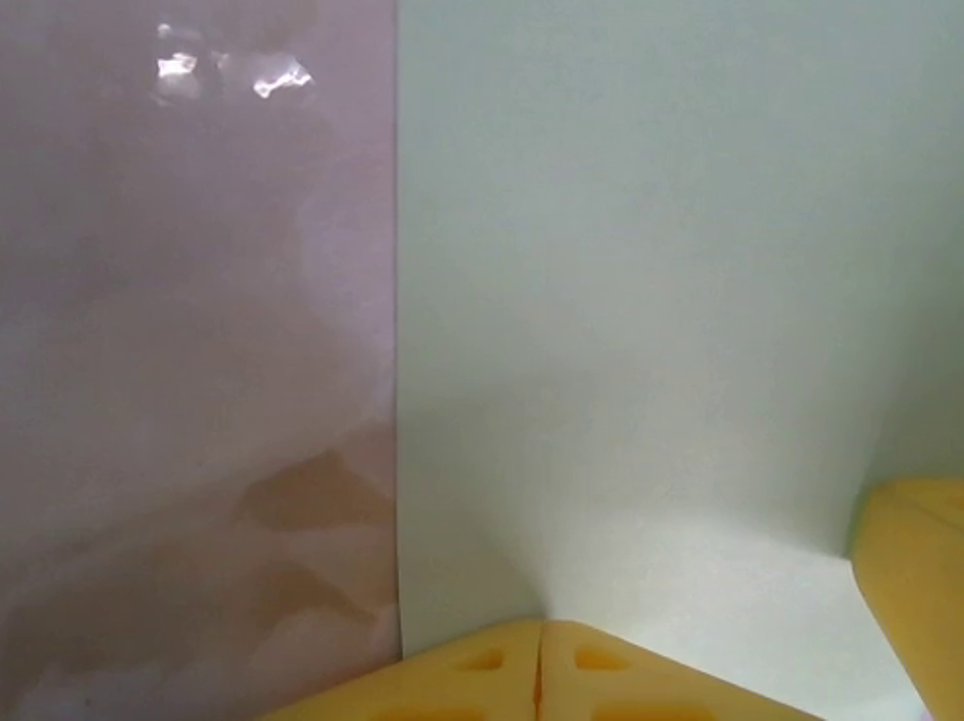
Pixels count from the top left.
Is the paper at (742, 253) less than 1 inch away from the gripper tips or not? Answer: No.
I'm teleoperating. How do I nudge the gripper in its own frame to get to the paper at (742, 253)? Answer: Right: 21 mm, then up: 48 mm, then forward: 10 mm.
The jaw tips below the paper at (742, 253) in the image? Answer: Yes.
